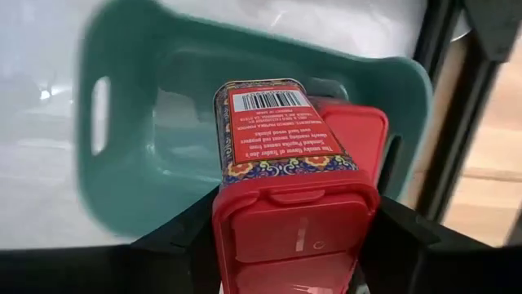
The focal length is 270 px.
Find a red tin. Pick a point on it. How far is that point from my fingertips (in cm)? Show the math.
Where the fingertips would meet: at (290, 193), depth ≈ 10.9 cm
Red tin: at (285, 176), depth ≈ 7.2 cm
Ahead = object depth - fingertip depth = 7.2 - 10.9 = -3.7 cm
Right of the fingertips ≈ -0.5 cm
Down from the fingertips ≈ -1.1 cm
Distance = √(ahead² + right² + down²) = √((-3.7)² + (-0.5)² + (-1.1)²) = 3.9 cm
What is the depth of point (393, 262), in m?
0.07
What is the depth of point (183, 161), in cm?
24.4
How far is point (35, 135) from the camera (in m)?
0.22
